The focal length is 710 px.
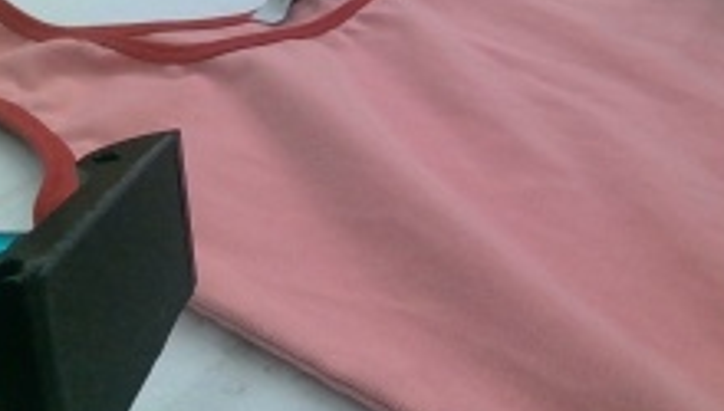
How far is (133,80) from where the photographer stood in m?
0.27

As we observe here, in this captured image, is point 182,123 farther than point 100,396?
Yes

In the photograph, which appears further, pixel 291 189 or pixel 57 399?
pixel 291 189

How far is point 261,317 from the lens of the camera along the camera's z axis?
0.17 m

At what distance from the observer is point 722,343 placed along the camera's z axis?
0.16 meters

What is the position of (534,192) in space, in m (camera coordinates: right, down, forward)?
(0.052, -0.004, 0.210)

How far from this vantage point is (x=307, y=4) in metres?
0.32

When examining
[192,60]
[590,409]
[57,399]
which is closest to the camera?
[57,399]

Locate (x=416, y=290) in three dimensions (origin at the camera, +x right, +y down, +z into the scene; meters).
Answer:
(0.014, 0.021, 0.179)

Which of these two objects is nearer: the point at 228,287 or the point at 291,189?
the point at 228,287

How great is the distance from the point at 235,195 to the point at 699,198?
136 mm

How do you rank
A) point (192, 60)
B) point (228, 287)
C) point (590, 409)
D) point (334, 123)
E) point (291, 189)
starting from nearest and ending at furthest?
point (590, 409) < point (228, 287) < point (291, 189) < point (334, 123) < point (192, 60)

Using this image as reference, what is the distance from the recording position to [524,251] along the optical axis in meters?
0.19

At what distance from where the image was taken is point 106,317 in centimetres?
8.0

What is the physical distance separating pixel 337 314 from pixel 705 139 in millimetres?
141

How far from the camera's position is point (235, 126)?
0.802 feet

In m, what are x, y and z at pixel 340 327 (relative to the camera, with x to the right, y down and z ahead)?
(-0.005, 0.028, 0.169)

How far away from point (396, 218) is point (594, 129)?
0.08 metres

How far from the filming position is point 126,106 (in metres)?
0.26

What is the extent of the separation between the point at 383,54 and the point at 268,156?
8.0 cm

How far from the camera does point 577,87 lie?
10.14 inches

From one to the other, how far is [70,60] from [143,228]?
20.6 centimetres
